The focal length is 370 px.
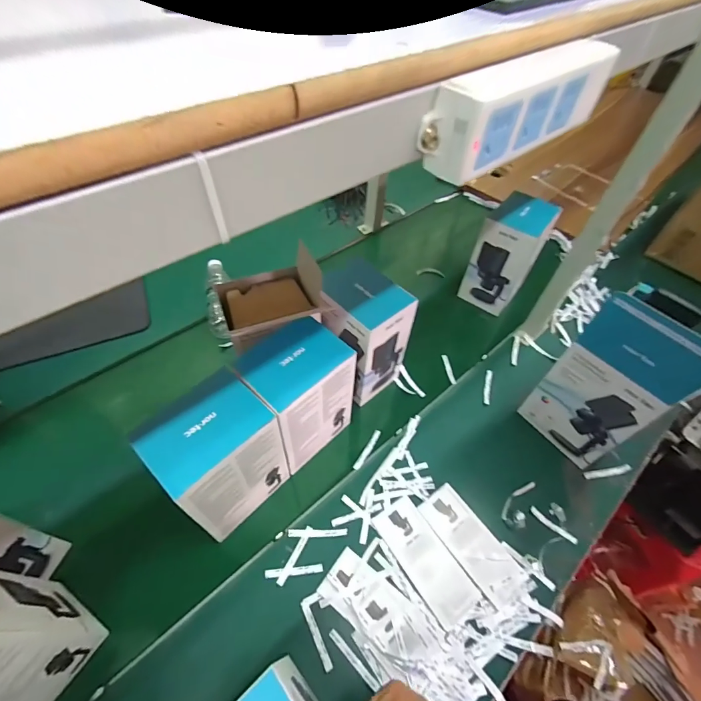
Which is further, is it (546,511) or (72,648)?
(546,511)

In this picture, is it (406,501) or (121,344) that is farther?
(121,344)

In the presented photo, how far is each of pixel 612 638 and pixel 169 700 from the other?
32.35 inches

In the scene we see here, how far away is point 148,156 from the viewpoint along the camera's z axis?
0.14 metres

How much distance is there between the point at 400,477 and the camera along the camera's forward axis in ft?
2.20

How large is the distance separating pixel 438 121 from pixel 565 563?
0.69 m

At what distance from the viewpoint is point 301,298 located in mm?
658

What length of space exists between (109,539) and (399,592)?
46.9 centimetres

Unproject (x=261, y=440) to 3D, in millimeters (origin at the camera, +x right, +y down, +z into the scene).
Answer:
(-119, 121, 497)

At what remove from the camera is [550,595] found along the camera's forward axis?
0.58 m

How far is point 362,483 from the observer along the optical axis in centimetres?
65.8

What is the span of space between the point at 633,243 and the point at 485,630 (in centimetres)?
114.1

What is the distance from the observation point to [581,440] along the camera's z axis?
2.186ft

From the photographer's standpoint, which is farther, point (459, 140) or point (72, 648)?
point (72, 648)

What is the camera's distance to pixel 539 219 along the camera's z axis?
78.9cm

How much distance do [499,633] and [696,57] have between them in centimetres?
80.2

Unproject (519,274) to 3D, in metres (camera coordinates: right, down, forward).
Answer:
(0.383, -0.174, 0.849)

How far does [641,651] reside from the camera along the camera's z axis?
0.78 metres

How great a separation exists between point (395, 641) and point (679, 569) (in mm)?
804

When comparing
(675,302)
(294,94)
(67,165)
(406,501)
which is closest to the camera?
(67,165)

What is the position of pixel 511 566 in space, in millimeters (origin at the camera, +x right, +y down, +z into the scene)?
(254, 341, 589)

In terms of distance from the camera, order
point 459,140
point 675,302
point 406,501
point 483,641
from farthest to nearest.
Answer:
point 675,302 > point 406,501 > point 483,641 > point 459,140

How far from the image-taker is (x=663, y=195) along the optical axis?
1.33 metres
